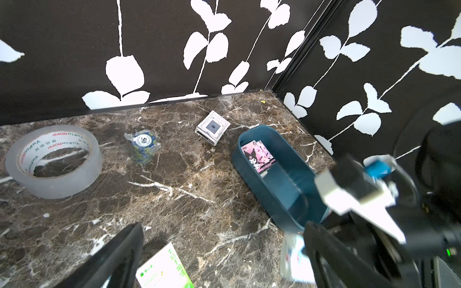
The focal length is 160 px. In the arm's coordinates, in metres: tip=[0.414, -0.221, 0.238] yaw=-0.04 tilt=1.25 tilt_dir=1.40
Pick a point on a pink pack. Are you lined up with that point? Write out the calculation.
Pink pack: at (259, 156)
Going straight down, the gripper lands at: (175, 272)
Gap right in the picture ~ 0.147 m
Gap up in the picture ~ 0.208 m
Picture right, in the arm's axes = (cos(yaw), sin(yaw)) = (cos(-0.04), sin(-0.04)) = (0.999, -0.040)
Picture up, in the arm's axes = (-sin(yaw), cos(yaw)) = (0.040, 0.999)
Move = gap right * picture right + gap up * picture up = 0.147 * (0.999, -0.040) + 0.208 * (0.040, 0.999) = (0.155, 0.202) m
Goal = tip + move = (0.414, -0.221) + (0.155, 0.202) = (0.569, -0.019) m
Length of the move = sqrt(0.155**2 + 0.202**2) = 0.255 m
Lined up (within 0.02 m)? 0.255 >= 0.02, so no
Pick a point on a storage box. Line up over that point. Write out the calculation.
Storage box: at (274, 198)
Going straight down, the gripper lands at: (175, 272)
Gap right in the picture ~ 0.167 m
Gap up in the picture ~ 0.115 m
Picture right, in the arm's axes = (cos(yaw), sin(yaw)) = (cos(-0.04), sin(-0.04)) = (0.999, -0.040)
Picture up, in the arm's axes = (-sin(yaw), cos(yaw)) = (0.040, 0.999)
Move = gap right * picture right + gap up * picture up = 0.167 * (0.999, -0.040) + 0.115 * (0.040, 0.999) = (0.171, 0.108) m
Goal = tip + move = (0.414, -0.221) + (0.171, 0.108) = (0.585, -0.113) m
Length of the move = sqrt(0.171**2 + 0.108**2) = 0.202 m
Lined up before the move (within 0.02 m)? 0.202 >= 0.02, so no
